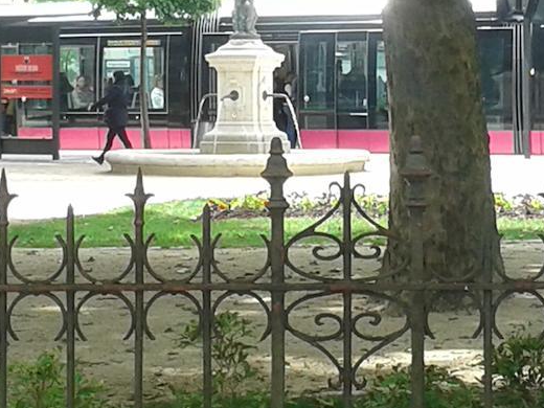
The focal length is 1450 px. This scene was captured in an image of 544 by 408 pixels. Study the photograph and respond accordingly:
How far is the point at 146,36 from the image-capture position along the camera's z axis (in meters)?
33.3

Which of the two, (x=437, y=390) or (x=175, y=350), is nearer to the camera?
(x=437, y=390)

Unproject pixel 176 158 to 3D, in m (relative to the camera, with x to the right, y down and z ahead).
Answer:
(-1.55, -0.74, 23.56)

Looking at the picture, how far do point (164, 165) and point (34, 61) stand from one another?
26.3 feet

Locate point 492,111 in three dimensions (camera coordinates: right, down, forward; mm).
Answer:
(4676, -1964, 30757)

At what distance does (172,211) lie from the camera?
54.1 feet

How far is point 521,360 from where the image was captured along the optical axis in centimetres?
525

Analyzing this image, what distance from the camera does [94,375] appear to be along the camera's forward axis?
742 centimetres

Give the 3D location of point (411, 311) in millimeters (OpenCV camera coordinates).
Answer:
(405, 310, 4226)

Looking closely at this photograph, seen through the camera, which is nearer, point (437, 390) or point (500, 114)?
point (437, 390)

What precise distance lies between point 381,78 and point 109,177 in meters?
9.43

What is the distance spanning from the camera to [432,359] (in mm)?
7530

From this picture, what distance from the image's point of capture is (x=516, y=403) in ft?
17.3

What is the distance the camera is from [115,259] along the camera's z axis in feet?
38.8

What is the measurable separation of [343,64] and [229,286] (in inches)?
1092

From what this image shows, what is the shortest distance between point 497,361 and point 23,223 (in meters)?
10.7

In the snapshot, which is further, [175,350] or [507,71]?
[507,71]

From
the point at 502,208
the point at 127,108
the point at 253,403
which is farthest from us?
the point at 127,108

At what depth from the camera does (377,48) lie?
3140cm

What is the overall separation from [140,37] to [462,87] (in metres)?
24.8

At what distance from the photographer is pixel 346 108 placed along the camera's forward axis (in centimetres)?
3199

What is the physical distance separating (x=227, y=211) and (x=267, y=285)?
39.7ft

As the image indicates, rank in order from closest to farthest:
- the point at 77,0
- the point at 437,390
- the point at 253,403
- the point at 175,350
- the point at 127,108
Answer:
1. the point at 437,390
2. the point at 253,403
3. the point at 175,350
4. the point at 127,108
5. the point at 77,0
